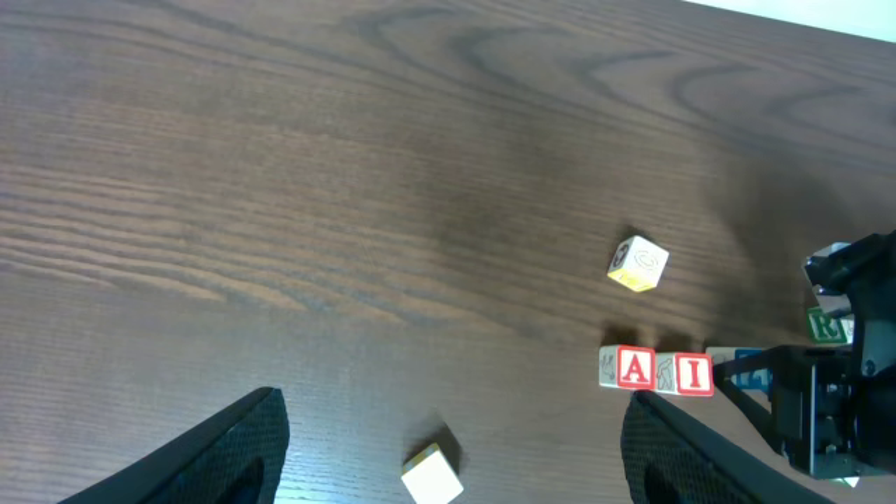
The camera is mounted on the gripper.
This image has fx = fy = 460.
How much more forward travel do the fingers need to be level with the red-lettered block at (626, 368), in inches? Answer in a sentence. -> Measured along the approach axis, the fingertips are short of the red-lettered block at (626, 368) by 7.3 inches.
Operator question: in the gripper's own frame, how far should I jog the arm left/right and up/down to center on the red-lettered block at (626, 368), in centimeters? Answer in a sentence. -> The sideways and vertical offset from the gripper's axis to the red-lettered block at (626, 368) is 12.6 centimeters right and 14.6 centimeters down.
